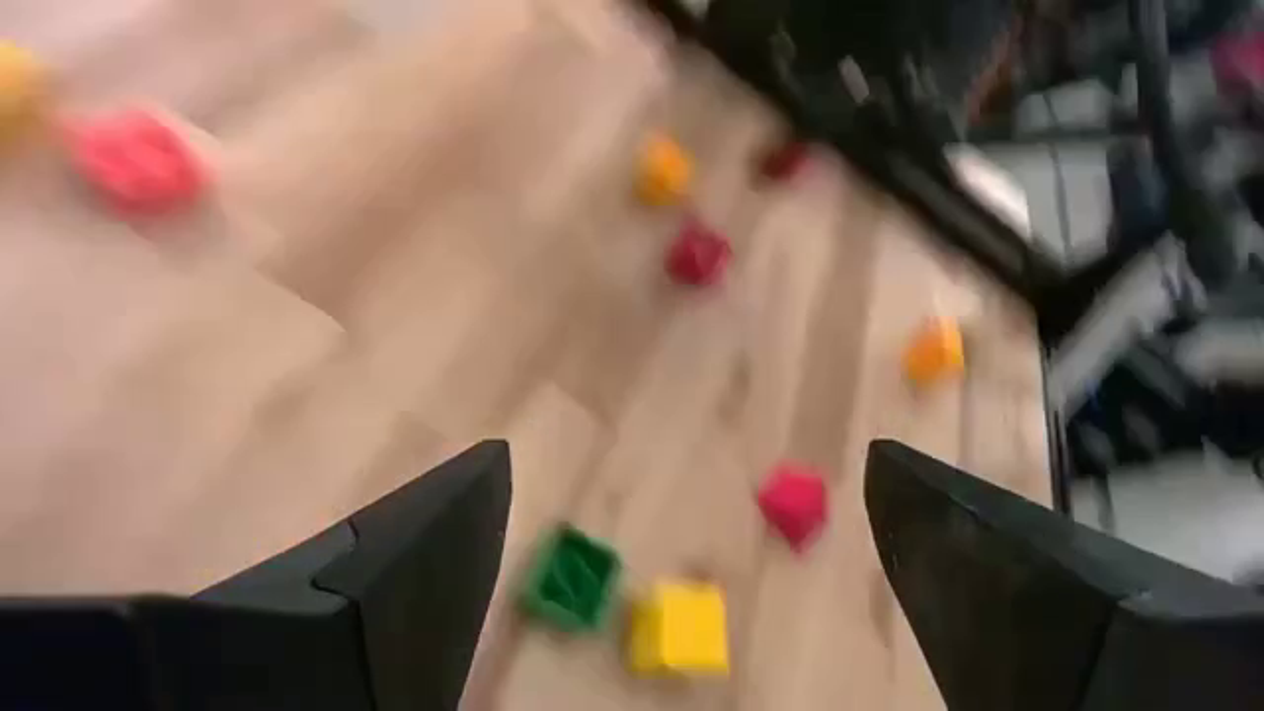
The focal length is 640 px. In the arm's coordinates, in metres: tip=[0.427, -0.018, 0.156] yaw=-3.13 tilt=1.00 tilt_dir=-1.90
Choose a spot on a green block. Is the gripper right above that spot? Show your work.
Green block: at (567, 593)
Where the gripper would land: (455, 631)
Gap right in the image ≈ 0.037 m
Gap up in the image ≈ 0.014 m
Image right, in the arm's axes = (cos(yaw), sin(yaw)) = (cos(-3.13), sin(-3.13)) = (-1.000, -0.012)
Image up, in the arm's axes = (-sin(yaw), cos(yaw)) = (0.012, -1.000)
Move = gap right * image right + gap up * image up = 0.037 * (-1.000, -0.012) + 0.014 * (0.012, -1.000) = (-0.037, -0.014) m
Target = tip + move = (0.427, -0.018) + (-0.037, -0.014) = (0.390, -0.032) m
Length of the move = sqrt((-0.037)^2 + (-0.014)^2) = 0.040 m
Lined up (within 0.02 m)? 0.040 >= 0.02, so no
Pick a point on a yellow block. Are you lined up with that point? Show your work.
Yellow block: at (678, 638)
Where the gripper would land: (455, 631)
Gap right in the image ≈ 0.079 m
Gap up in the image ≈ -0.001 m
Image right, in the arm's axes = (cos(yaw), sin(yaw)) = (cos(-3.13), sin(-3.13)) = (-1.000, -0.012)
Image up, in the arm's axes = (-sin(yaw), cos(yaw)) = (0.012, -1.000)
Move = gap right * image right + gap up * image up = 0.079 * (-1.000, -0.012) + (-0.001) * (0.012, -1.000) = (-0.079, 0.000) m
Target = tip + move = (0.427, -0.018) + (-0.079, 0.000) = (0.348, -0.018) m
Length of the move = sqrt((-0.079)^2 + 0.000^2) = 0.079 m
Lined up (within 0.02 m)? 0.079 >= 0.02, so no
